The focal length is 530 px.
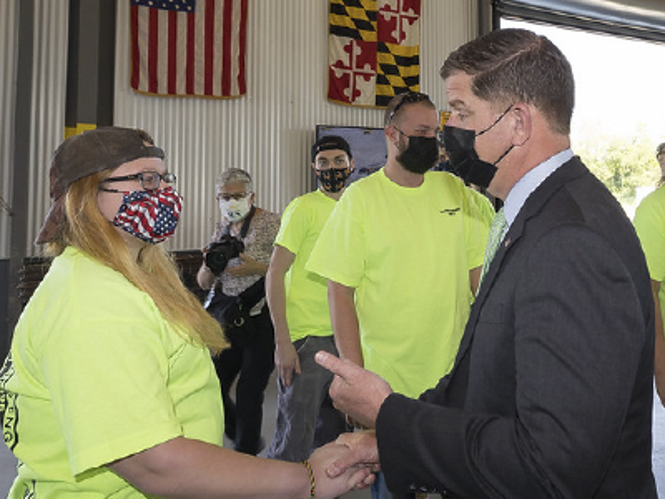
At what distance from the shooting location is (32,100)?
588 centimetres

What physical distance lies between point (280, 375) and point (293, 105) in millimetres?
5306

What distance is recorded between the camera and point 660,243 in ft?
6.83

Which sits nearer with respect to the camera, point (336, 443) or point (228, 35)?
point (336, 443)

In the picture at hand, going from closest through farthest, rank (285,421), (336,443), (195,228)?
(336,443) < (285,421) < (195,228)

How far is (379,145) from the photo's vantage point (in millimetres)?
7497

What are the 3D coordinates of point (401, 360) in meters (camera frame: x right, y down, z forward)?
(0.27, 0.43, 2.03)

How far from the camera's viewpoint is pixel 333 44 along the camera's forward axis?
733 centimetres

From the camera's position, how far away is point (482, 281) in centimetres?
108

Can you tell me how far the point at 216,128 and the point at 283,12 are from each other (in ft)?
6.16

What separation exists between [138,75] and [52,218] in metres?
5.74

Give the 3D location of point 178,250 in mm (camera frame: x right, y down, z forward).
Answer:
(-1870, 10, 6599)

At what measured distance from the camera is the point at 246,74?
6962mm

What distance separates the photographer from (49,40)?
603 cm

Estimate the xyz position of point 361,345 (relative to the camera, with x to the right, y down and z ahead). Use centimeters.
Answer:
(12, 38, 212)

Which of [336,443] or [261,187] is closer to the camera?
[336,443]

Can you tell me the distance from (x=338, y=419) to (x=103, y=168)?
165cm

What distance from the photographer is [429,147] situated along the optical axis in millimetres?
2148

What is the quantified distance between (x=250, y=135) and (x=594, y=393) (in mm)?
6578

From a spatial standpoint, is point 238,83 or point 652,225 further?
point 238,83

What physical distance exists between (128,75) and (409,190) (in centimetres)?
535

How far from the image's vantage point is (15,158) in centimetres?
580

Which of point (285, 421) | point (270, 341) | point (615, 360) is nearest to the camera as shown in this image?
point (615, 360)
